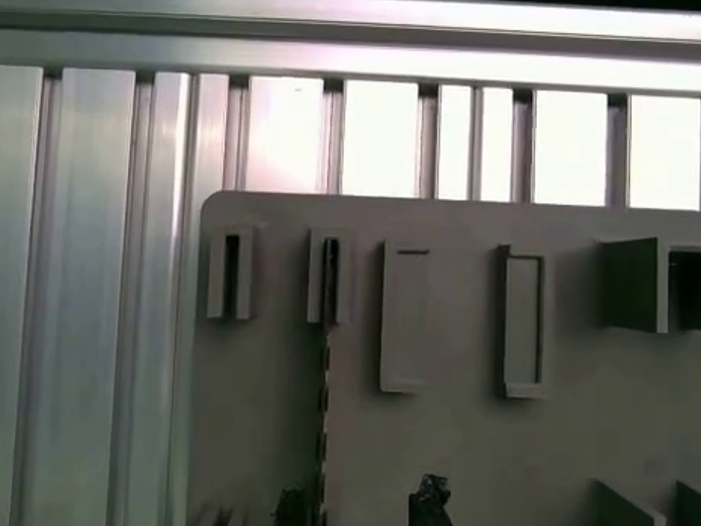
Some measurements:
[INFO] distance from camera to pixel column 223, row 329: 9 in.
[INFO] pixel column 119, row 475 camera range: 9 in.
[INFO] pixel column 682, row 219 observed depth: 10 in.
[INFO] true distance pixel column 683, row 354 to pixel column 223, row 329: 7 in.
